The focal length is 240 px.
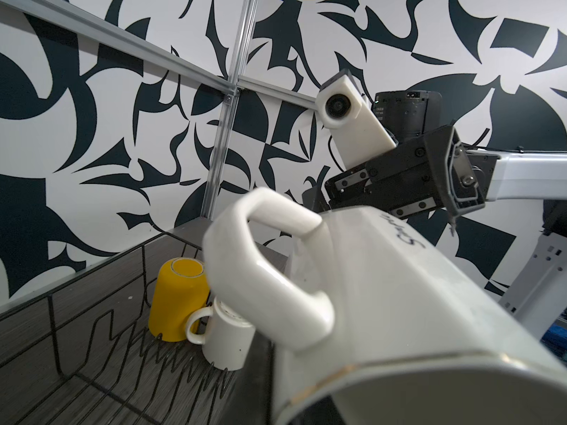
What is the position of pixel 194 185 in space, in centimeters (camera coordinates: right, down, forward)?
(-29.6, -8.6, 78.0)

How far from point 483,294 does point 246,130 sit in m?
0.797

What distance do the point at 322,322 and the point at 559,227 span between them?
52.0 cm

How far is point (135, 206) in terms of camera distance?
22.69 inches

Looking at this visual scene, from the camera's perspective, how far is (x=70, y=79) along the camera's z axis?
0.364 meters

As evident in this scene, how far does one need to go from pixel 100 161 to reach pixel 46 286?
0.772 feet

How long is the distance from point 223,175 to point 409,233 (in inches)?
32.07

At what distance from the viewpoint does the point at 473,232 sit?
0.673 meters

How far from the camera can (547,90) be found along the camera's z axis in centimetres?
55.9

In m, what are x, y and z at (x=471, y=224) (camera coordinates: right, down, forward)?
(0.523, 0.031, 0.671)

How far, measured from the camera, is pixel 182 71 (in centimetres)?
52.0

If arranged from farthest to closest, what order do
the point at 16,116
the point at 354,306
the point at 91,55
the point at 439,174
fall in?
the point at 91,55, the point at 16,116, the point at 439,174, the point at 354,306

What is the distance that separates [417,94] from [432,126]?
44 mm

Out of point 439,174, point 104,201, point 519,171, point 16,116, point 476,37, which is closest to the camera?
point 439,174

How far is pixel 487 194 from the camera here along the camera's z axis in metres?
0.292

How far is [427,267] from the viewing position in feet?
0.230

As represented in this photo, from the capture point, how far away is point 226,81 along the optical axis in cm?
68.6

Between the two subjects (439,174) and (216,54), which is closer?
(439,174)

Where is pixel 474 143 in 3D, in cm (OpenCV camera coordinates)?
(49.4, -16.8, 61.7)

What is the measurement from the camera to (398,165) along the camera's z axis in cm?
20.6

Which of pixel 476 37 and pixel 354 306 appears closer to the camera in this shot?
pixel 354 306

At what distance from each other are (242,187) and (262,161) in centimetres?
11.8

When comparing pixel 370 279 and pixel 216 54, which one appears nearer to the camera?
pixel 370 279
